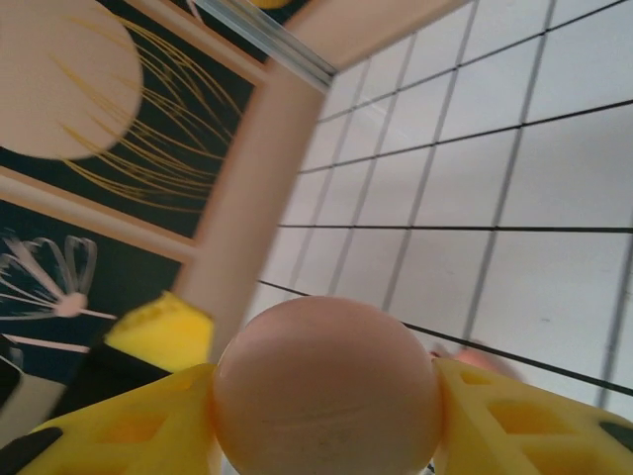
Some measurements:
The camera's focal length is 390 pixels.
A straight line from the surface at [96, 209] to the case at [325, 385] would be 24.9 inches long.
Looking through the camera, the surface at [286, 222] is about 26.3 inches away.
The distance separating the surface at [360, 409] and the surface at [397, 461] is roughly 0.5 inches.
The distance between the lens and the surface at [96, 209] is 23.6 inches.
